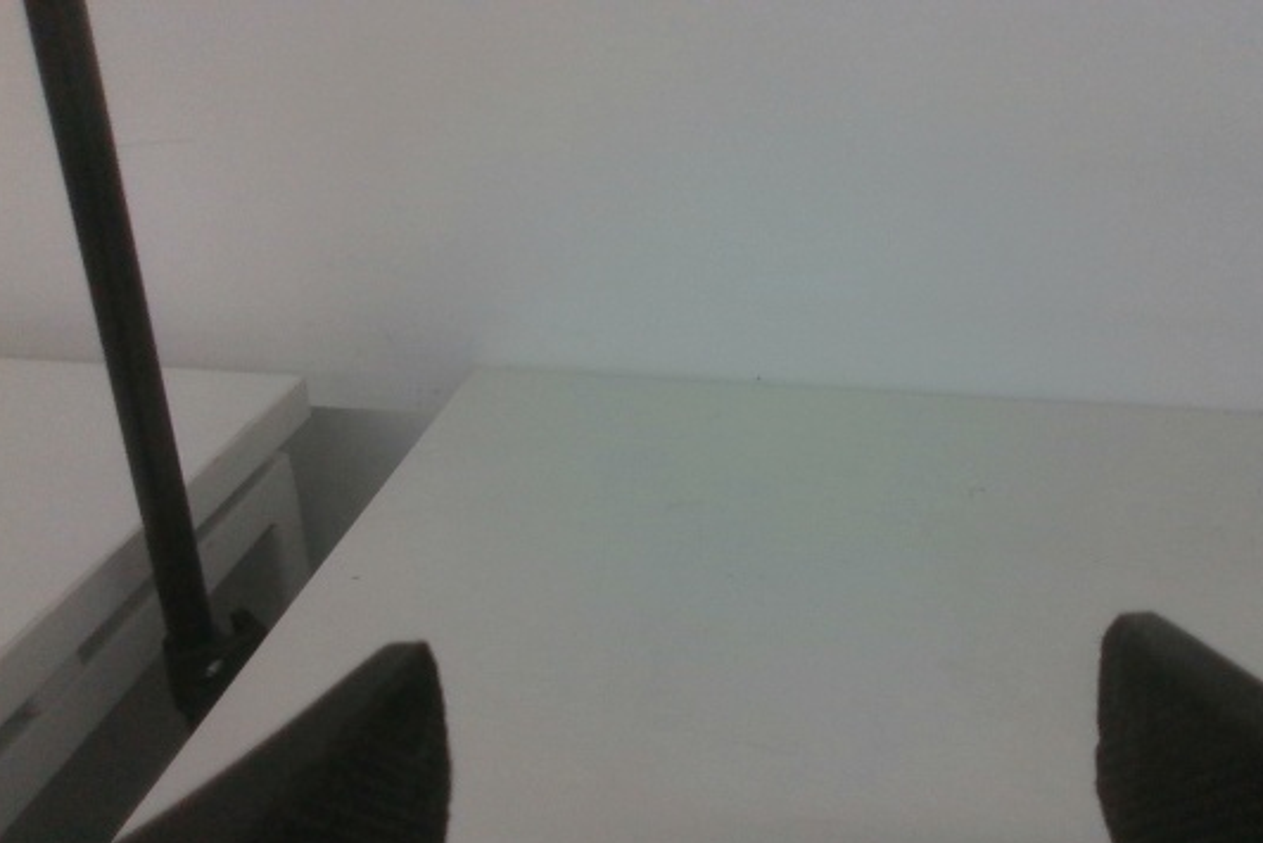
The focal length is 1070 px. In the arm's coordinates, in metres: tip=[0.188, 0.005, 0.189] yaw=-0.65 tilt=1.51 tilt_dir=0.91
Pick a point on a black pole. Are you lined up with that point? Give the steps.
Black pole: at (119, 357)
Going straight down, the gripper lands: below the picture
Error right in the picture ≈ -0.249 m
Error up in the picture ≈ 0.312 m
Picture right, in the arm's axes = (cos(yaw), sin(yaw)) = (cos(-0.65), sin(-0.65)) = (0.796, -0.605)
Picture up, in the arm's axes = (-sin(yaw), cos(yaw)) = (0.605, 0.796)
Move = error right × picture right + error up × picture up = -0.249 × (0.796, -0.605) + 0.312 × (0.605, 0.796) = (-0.009, 0.399) m
New position = tip + move = (0.188, 0.005) + (-0.009, 0.399) = (0.179, 0.404) m
Distance to move = √((-0.009)² + 0.399²) = 0.399 m
Lined up (within 0.02 m)? 0.399 ≥ 0.02, so no
